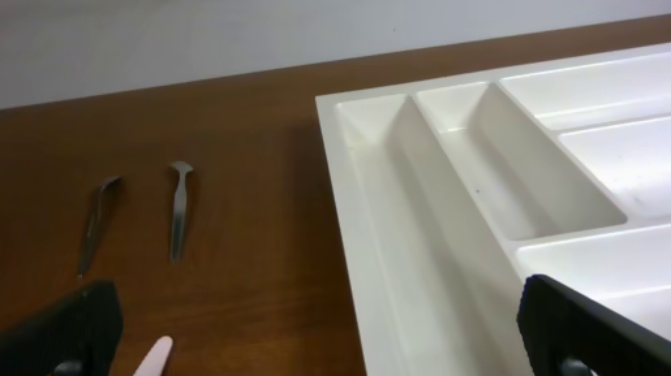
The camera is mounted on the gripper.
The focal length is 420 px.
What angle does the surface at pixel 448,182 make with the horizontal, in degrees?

Approx. 83 deg

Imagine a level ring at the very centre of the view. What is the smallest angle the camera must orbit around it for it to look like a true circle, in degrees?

Approx. 50 deg

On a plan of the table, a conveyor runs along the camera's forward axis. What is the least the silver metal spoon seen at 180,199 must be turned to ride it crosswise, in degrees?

Approx. 73 deg

